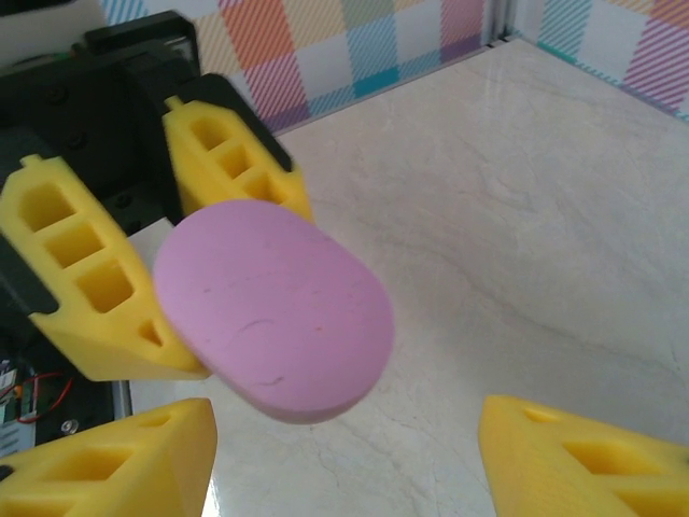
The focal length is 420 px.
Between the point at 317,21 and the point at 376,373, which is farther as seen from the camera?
the point at 317,21

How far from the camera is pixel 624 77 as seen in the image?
23.22 inches

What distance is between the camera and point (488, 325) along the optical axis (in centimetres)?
39.3

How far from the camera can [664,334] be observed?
14.19 inches

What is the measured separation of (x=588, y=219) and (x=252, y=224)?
1.484ft

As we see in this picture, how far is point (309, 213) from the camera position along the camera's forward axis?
125 millimetres

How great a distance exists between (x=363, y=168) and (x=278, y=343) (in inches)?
19.56

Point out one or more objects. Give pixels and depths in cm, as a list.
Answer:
- case (275, 312): 8.9 cm

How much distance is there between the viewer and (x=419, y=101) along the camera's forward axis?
25.04 inches

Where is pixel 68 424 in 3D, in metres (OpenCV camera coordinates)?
(-0.251, 0.153, 0.389)

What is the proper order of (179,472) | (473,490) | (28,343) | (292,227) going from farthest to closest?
(28,343), (473,490), (292,227), (179,472)

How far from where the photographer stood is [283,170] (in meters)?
0.126

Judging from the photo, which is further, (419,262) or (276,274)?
(419,262)

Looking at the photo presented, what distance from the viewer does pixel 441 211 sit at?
49.1 centimetres

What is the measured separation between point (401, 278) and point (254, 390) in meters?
0.368

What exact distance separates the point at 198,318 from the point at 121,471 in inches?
1.27

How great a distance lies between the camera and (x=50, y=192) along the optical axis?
10.4cm

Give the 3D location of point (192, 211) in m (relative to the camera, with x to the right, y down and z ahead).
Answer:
(-0.050, -0.016, 0.143)
